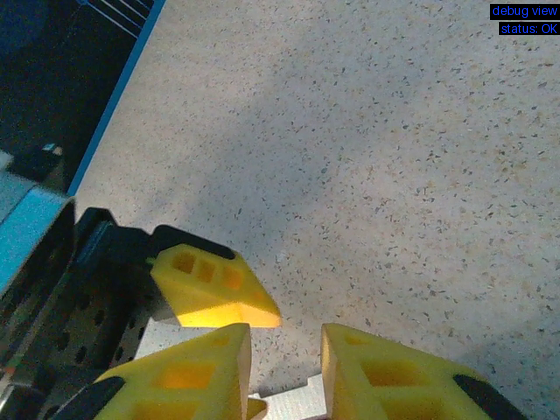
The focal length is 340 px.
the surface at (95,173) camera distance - 53.6 cm
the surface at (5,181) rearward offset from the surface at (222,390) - 2.9 cm
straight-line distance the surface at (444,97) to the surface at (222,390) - 21.2 cm
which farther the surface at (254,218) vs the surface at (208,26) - the surface at (208,26)
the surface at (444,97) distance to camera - 20.9 cm
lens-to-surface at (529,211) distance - 16.5 cm
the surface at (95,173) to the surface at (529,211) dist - 55.8 cm
